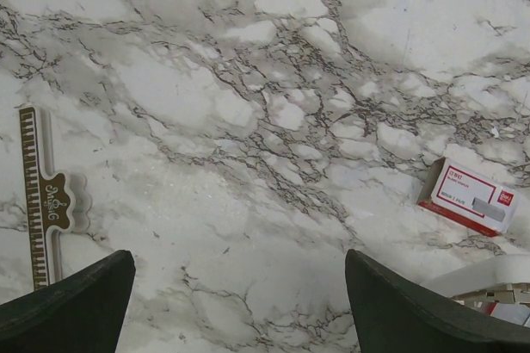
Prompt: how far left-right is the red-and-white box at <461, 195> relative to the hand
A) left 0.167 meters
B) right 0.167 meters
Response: B)

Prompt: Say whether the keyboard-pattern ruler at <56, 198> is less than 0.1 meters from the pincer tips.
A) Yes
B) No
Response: B)

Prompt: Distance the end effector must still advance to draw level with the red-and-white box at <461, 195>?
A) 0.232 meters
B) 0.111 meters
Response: B)

